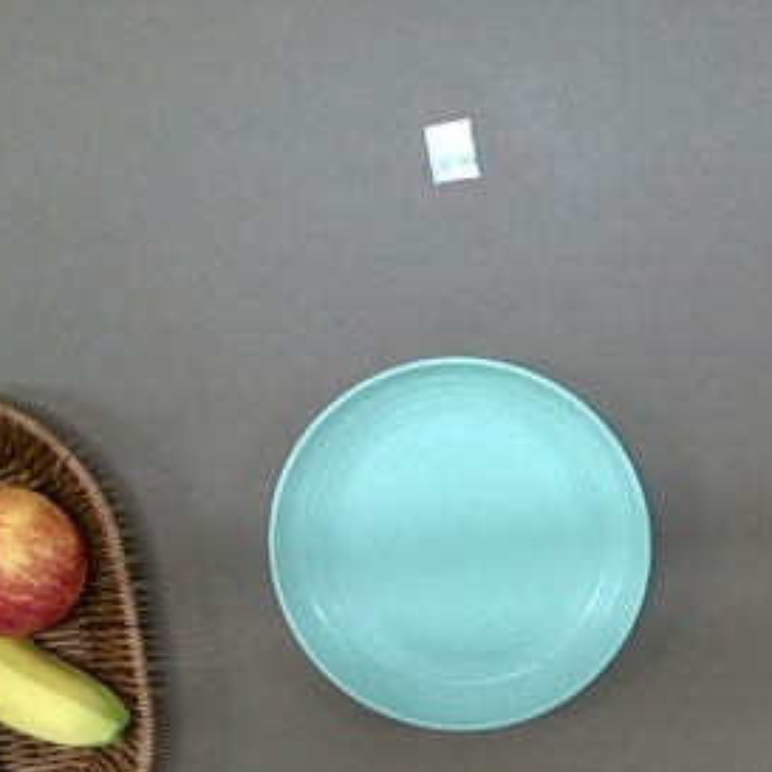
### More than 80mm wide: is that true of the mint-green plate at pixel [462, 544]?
yep

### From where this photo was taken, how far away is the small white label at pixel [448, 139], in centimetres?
The small white label at pixel [448, 139] has a depth from the camera of 56.5cm.

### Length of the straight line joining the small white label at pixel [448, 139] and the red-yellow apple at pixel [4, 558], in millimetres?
The actual distance between the small white label at pixel [448, 139] and the red-yellow apple at pixel [4, 558] is close to 301mm.

